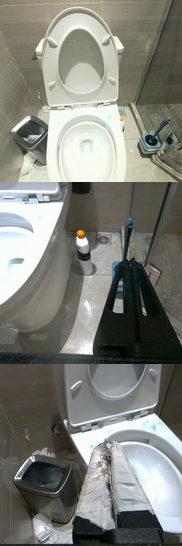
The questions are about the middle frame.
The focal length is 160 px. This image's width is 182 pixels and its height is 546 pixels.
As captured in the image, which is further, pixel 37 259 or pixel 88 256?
pixel 88 256

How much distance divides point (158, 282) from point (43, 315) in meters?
0.476

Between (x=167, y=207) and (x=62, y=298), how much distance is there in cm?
64.1

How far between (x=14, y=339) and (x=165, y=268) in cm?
68.8

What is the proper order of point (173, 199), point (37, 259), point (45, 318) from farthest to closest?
point (45, 318) → point (37, 259) → point (173, 199)

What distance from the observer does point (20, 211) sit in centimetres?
60.1

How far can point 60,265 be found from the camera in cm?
75.3

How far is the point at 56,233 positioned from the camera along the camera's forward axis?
0.550 metres

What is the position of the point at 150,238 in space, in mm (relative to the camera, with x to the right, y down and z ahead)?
(185, -108, 477)

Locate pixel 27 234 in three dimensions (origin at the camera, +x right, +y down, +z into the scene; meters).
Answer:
(-0.236, -0.144, 0.646)

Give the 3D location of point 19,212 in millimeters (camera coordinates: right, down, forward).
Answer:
(-246, -209, 597)

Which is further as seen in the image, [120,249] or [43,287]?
[120,249]

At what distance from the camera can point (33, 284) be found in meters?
0.459

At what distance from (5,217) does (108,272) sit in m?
0.528

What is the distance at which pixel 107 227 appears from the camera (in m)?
1.083

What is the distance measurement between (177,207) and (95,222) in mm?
764

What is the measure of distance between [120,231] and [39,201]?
589 mm

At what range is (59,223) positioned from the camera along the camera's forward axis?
22.62 inches

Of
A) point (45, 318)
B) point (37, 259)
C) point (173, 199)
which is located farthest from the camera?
point (45, 318)

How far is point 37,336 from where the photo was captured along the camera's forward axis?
739 millimetres

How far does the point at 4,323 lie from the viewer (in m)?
0.454

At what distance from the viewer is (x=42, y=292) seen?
0.621 m
